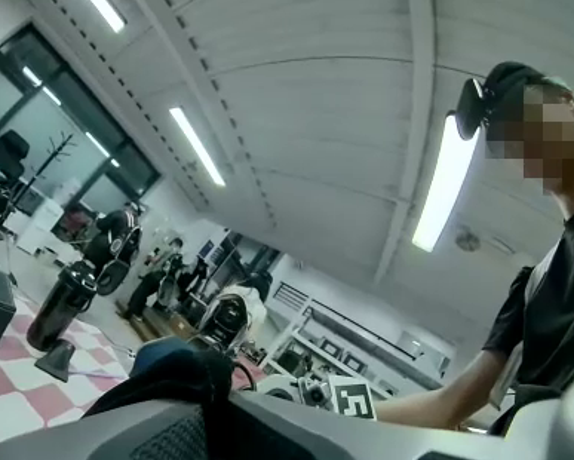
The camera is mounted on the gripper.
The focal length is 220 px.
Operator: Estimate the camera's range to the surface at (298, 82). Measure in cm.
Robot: 189.2 cm
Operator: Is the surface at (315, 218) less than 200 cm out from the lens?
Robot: nope
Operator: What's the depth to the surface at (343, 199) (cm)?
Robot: 271.6 cm
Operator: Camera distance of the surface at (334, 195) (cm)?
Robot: 273.3 cm
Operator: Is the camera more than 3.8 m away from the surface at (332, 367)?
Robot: nope
